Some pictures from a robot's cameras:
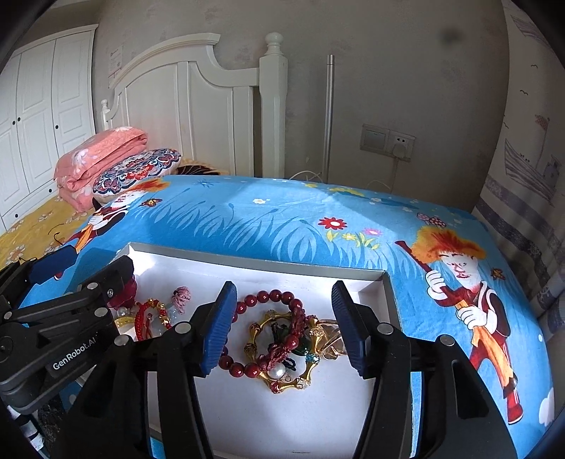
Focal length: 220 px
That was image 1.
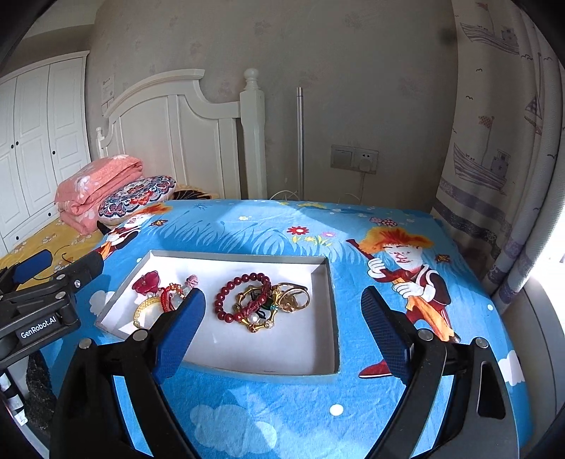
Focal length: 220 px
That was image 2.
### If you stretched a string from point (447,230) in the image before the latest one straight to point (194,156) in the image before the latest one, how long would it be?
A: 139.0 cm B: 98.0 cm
B

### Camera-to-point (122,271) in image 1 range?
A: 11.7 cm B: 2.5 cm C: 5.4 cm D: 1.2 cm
A

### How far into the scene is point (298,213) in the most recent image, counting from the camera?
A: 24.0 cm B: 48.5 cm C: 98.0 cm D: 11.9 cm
B

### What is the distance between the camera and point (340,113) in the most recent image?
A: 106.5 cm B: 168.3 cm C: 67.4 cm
C

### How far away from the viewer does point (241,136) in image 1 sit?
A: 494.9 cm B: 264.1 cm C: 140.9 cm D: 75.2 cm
D

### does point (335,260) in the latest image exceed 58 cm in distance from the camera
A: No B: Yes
A

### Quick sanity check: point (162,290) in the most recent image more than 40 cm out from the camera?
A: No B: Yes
A

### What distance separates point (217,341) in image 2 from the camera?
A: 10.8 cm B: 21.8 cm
B

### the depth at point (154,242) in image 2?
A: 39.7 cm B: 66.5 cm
A

